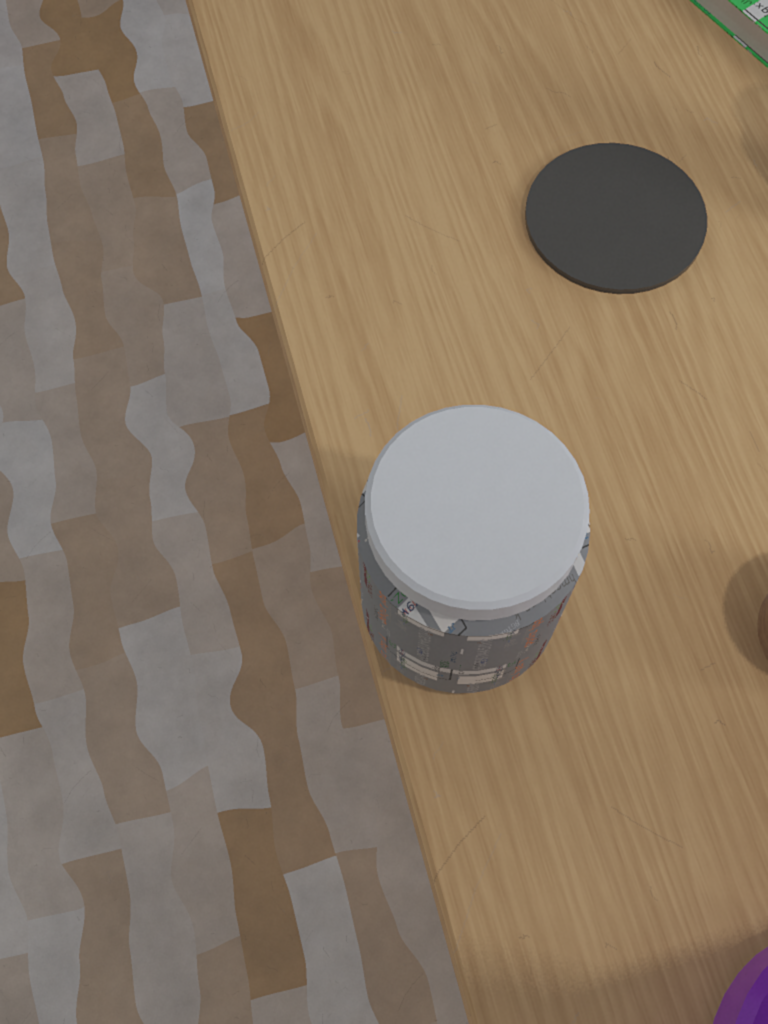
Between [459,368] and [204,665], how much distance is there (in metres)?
0.703

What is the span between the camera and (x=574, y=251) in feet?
1.712

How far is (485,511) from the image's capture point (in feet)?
1.185

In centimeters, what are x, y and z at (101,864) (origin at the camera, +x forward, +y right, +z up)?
(105.4, -27.0, -33.7)

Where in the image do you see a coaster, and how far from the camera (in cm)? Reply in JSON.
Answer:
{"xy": [616, 218], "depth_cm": 52.9}

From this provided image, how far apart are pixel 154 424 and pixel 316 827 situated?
18.93 inches

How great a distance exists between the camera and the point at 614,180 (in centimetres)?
53.9

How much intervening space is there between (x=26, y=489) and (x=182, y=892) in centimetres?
46.6

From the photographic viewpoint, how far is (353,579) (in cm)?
46.2

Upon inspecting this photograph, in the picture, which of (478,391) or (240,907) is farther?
(240,907)

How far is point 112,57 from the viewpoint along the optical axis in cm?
146.1

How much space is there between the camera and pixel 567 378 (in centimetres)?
49.9

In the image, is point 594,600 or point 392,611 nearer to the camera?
point 392,611

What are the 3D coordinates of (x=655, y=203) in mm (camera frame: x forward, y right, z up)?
(533, 131, 149)

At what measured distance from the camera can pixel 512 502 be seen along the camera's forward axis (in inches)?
14.27

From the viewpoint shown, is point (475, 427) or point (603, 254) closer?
point (475, 427)

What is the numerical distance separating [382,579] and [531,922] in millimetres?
145

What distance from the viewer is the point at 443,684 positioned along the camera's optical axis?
0.426 m
